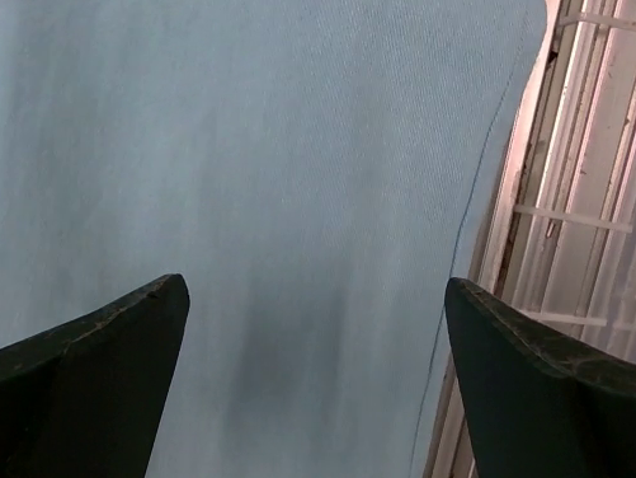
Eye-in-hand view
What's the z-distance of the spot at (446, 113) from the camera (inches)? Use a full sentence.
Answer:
The spot at (446, 113) lies at roughly 8.8 in from the camera.
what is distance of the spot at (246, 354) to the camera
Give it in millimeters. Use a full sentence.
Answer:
The z-distance from the camera to the spot at (246, 354) is 224 mm.
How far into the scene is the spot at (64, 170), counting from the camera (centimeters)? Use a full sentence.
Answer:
The depth of the spot at (64, 170) is 19.3 cm.
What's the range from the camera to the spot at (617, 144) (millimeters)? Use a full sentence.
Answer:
The distance from the camera to the spot at (617, 144) is 247 mm.
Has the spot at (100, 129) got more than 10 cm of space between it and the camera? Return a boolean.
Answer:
true
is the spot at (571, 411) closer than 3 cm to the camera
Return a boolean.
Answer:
false
